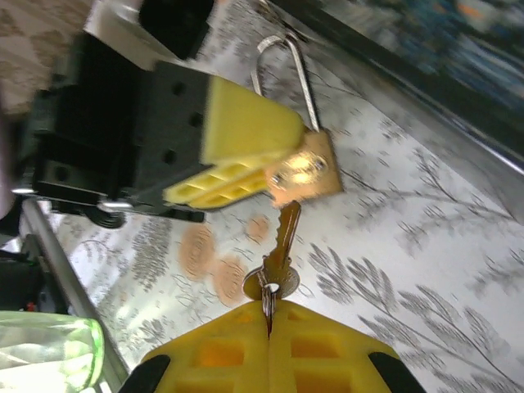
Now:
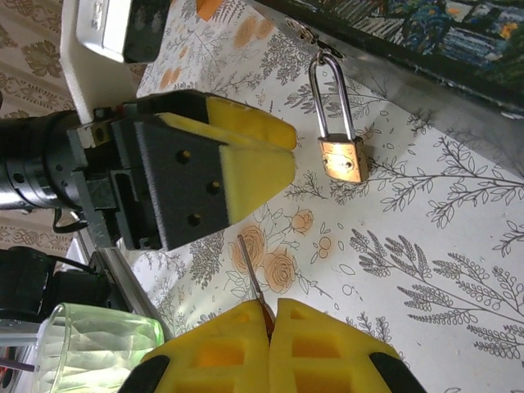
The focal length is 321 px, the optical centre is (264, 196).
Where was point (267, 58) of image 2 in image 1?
[224, 28]
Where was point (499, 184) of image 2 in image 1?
[478, 213]
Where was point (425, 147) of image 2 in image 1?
[399, 159]
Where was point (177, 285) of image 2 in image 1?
[118, 283]
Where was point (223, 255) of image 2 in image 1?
[169, 256]
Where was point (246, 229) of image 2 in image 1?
[196, 230]
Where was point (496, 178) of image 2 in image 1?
[476, 205]
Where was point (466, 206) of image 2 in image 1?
[440, 234]
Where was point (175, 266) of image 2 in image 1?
[117, 261]
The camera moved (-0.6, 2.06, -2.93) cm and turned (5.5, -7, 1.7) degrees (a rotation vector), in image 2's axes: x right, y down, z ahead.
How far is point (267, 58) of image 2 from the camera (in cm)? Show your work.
Same point in image 1: (224, 28)
Lens distortion: small
Corrected for the turn = (224, 28) rotated by (-5.5, 7, -1.7) degrees = (260, 67)
Shift in y = 67 - 58 = 9 px, too small to triangulate
Depth ~ 31.1 cm
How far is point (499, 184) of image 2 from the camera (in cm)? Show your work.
Same point in image 1: (478, 213)
Lens distortion: small
Corrected for the turn = (478, 213) rotated by (-5.5, 7, -1.7) degrees = (543, 240)
Shift in y = 240 - 184 = 56 px
Pixels from centre = 240 - 196 = 44 px
Depth = (focal length * move down - pixels from centre * move ahead) / shift = (321 * 2.06 - 44 * (-2.93)) / 56 = (661.26 - (-128.92)) / 56 = 790.18 / 56 = 14.1 cm
